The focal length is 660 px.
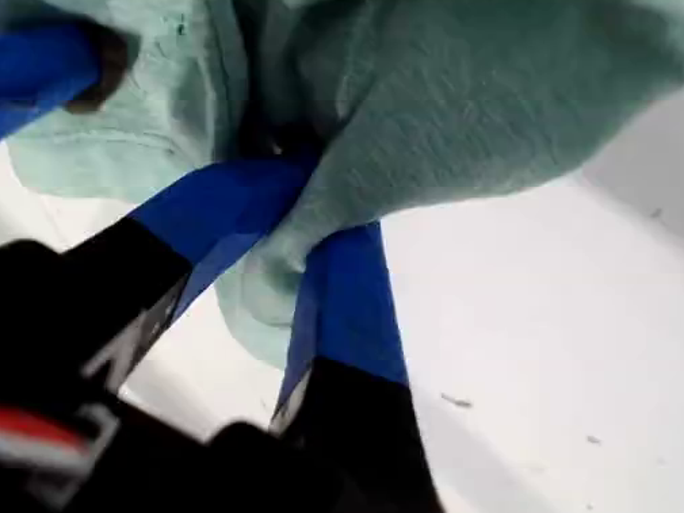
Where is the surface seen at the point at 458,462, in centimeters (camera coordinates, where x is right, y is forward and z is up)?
(4.7, 27.4, -8.3)

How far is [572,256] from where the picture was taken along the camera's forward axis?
200mm

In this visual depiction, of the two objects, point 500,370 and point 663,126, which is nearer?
point 663,126

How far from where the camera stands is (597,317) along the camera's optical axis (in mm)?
206

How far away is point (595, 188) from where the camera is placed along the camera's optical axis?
0.185 meters

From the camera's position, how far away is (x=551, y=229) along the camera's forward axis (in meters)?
0.199

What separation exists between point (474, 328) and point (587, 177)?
0.235ft

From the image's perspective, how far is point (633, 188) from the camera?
179mm

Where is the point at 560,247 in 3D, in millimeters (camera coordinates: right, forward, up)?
(65, 201, 3)

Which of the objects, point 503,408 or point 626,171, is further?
point 503,408

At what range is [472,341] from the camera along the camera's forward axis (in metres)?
0.239

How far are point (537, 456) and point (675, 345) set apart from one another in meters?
0.074

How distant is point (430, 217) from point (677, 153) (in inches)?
3.03

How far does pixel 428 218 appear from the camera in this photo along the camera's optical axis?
0.731ft

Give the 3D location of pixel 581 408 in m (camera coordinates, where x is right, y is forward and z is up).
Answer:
(0.079, 0.225, -0.050)

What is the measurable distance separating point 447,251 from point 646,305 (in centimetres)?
6.2

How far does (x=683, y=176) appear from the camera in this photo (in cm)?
17.1

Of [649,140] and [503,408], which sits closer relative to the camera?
[649,140]

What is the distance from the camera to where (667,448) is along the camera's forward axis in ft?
0.703
